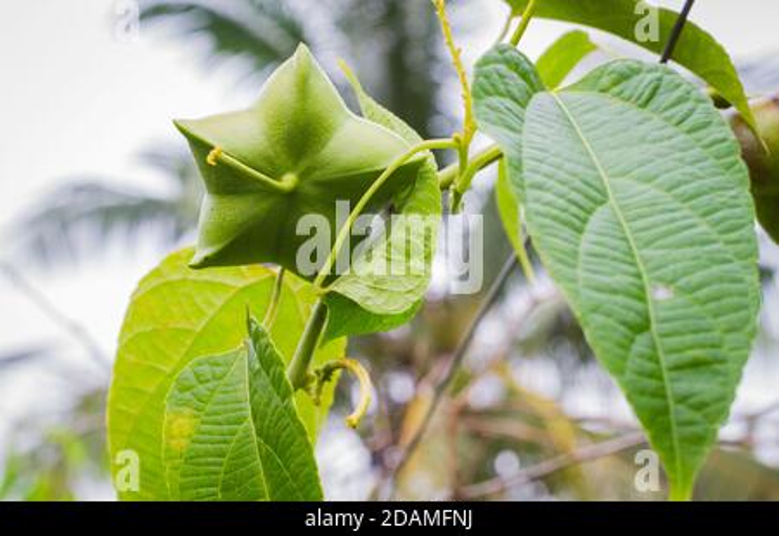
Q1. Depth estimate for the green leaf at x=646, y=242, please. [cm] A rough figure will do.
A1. 35 centimetres.

